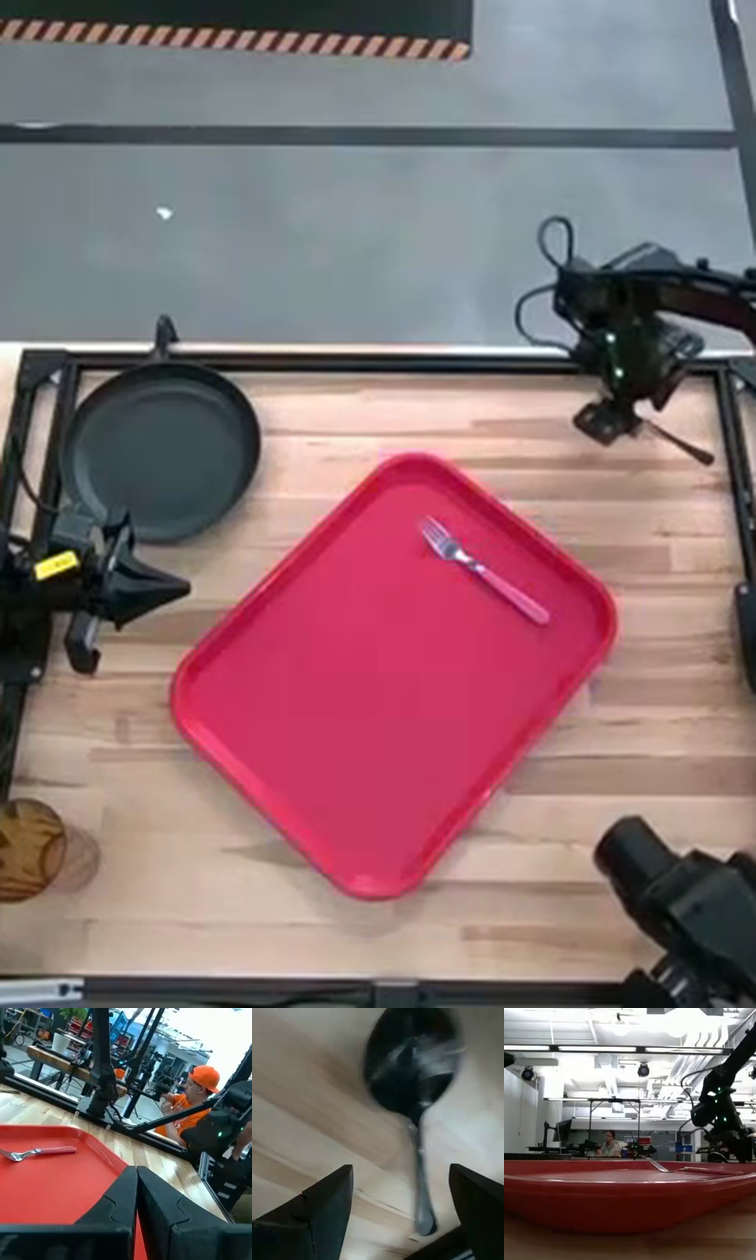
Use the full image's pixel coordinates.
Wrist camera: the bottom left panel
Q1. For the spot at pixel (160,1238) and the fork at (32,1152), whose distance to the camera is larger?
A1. The fork at (32,1152) is deeper.

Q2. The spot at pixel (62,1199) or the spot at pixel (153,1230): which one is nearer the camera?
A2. The closer one is the spot at pixel (153,1230).

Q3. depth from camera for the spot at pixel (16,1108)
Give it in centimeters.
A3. Estimated at 59.3 centimetres.

